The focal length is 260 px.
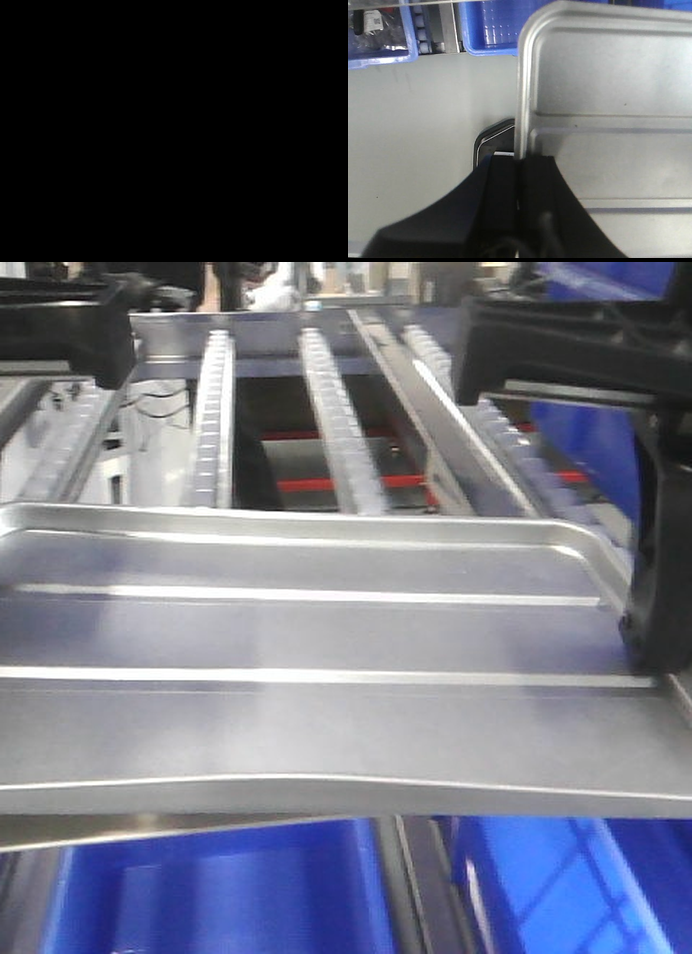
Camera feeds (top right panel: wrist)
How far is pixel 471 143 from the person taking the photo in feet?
3.376

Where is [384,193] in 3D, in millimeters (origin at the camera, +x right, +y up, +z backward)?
(-524, -305, -1079)

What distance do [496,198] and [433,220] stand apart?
0.083ft

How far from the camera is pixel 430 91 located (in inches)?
37.73

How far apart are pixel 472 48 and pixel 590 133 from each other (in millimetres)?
560

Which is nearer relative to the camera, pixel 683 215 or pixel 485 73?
pixel 683 215

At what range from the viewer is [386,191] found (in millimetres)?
1039

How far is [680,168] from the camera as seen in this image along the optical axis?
5.50 inches

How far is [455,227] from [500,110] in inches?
37.24

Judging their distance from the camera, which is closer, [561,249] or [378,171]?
[561,249]

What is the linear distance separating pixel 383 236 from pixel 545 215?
0.044 meters

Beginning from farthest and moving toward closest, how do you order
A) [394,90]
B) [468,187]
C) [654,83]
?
[394,90]
[654,83]
[468,187]

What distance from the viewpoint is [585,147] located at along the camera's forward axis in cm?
12.8

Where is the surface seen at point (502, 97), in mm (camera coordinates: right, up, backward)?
(-41, 82, -1022)

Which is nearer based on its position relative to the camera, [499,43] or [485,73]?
[499,43]

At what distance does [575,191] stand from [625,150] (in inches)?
1.28

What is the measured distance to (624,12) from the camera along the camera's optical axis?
4.50 inches

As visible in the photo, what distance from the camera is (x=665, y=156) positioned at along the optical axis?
0.136 m

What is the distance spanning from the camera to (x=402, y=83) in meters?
0.958

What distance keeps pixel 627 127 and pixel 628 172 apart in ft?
0.083

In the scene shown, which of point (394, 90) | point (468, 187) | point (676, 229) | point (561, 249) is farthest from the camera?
point (394, 90)

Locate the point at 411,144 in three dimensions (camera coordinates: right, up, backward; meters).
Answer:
(-0.386, -0.099, -1.000)

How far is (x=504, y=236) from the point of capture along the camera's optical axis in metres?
0.078
